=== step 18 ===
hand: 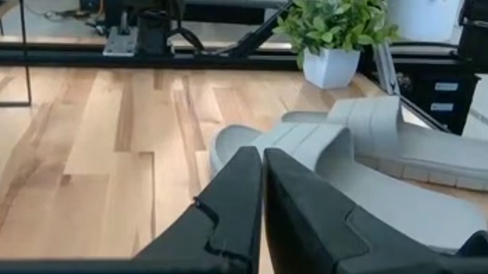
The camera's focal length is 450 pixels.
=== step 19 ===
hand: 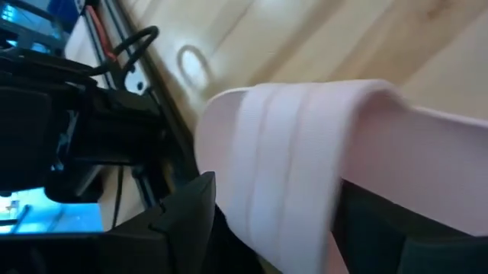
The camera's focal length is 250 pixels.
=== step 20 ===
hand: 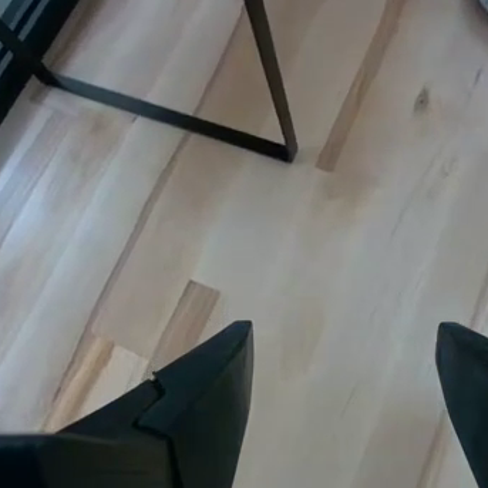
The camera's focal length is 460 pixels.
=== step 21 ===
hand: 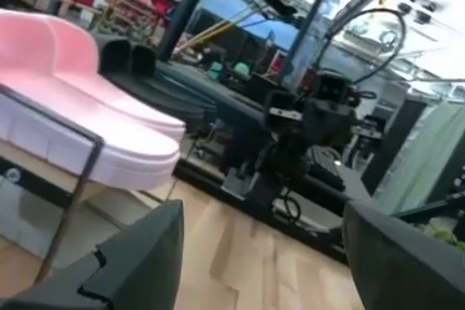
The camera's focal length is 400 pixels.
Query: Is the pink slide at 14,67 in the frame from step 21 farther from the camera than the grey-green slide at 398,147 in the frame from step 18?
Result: Nope.
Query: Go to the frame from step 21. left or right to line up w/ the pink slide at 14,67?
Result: Left.
